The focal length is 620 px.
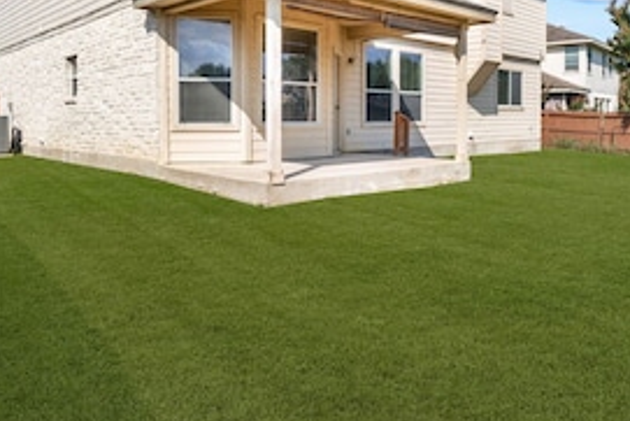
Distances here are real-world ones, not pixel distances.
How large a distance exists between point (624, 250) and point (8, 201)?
25.2 ft

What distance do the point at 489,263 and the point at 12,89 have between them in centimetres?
1587

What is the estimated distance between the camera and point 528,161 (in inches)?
562

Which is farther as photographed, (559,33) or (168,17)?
(559,33)

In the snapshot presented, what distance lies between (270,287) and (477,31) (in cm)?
1158

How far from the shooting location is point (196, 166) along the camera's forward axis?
10.6 m

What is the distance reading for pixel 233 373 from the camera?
357cm

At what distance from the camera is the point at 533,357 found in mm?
3415

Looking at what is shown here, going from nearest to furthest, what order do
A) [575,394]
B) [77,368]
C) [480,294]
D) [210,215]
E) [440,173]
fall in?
[575,394] < [77,368] < [480,294] < [210,215] < [440,173]

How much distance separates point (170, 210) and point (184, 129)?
2.75 metres

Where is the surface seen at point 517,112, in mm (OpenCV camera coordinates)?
(5869, -2796, 17222)

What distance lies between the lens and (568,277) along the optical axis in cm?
481

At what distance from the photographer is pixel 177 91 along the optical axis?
34.2ft

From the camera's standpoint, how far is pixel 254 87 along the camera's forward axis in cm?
1069

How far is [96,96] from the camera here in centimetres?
1245

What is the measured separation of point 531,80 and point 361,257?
13.9 m

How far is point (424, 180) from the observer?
9875 mm

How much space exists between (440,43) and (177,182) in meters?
7.18

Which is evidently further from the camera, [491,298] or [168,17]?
[168,17]

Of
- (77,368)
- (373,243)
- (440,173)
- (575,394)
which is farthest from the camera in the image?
(440,173)

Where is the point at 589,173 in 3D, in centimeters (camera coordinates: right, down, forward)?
(561, -71, 1197)

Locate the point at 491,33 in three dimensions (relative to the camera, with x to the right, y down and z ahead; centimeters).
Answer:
(438, -439, 1466)

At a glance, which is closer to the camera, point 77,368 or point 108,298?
point 77,368
